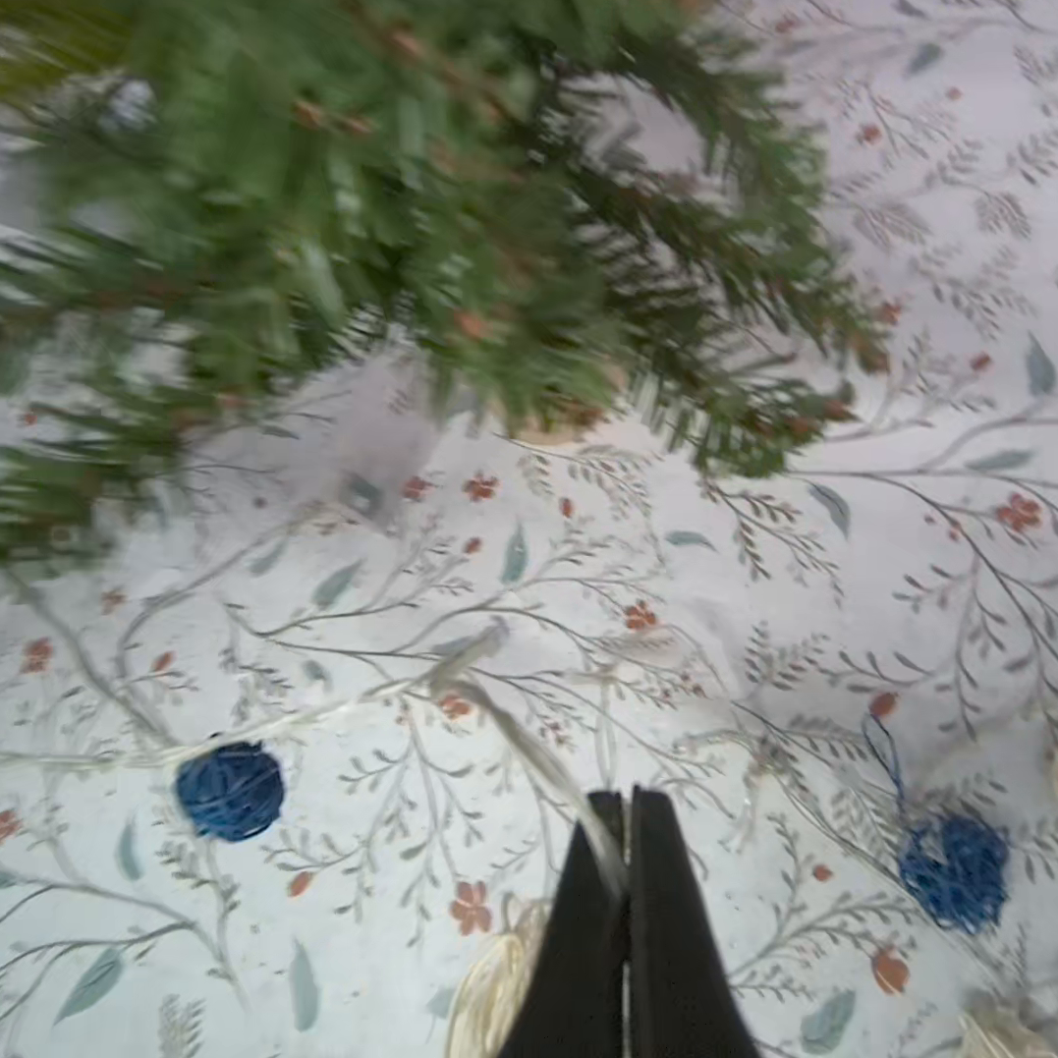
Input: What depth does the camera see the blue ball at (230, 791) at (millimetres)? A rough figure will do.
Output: The depth is 296 mm.
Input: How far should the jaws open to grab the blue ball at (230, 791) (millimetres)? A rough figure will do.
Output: About 48 mm, judging by the image.
